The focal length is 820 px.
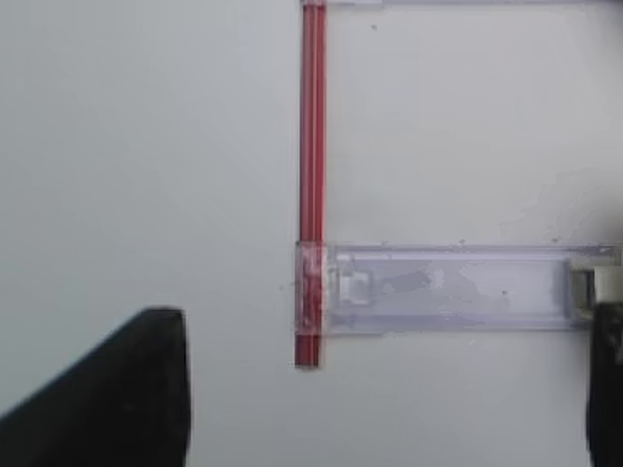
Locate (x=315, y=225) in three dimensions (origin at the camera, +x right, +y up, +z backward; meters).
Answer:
(0.002, 0.004, -0.351)

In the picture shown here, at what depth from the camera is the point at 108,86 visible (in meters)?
0.363

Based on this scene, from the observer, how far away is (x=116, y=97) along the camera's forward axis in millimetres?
362

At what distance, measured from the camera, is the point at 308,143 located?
1.155ft

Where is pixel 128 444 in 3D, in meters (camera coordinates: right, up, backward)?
(-0.021, -0.024, -0.100)

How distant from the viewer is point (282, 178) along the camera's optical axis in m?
0.353

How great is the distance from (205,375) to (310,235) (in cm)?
7.3

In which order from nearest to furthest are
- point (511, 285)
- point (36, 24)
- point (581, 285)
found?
point (581, 285), point (511, 285), point (36, 24)

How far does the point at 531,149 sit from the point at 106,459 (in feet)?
0.920

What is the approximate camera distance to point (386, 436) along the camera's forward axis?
0.345m

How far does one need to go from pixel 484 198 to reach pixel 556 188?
3.1cm

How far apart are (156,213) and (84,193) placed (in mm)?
32

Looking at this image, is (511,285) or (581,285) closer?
(581,285)

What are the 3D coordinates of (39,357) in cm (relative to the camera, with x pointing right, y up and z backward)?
(-11.3, -5.1, -36.3)

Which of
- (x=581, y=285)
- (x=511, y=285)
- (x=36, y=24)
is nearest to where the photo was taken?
(x=581, y=285)

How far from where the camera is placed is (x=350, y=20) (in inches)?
13.86

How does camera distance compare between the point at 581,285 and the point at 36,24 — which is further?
the point at 36,24

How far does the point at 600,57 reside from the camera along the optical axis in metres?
0.339

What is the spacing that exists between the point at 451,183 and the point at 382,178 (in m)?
0.029

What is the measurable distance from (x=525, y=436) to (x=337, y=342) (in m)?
0.086

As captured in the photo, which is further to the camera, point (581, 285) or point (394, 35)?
point (394, 35)

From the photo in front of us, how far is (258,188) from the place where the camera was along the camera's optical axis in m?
0.354

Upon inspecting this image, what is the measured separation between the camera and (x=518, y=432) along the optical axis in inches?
13.35
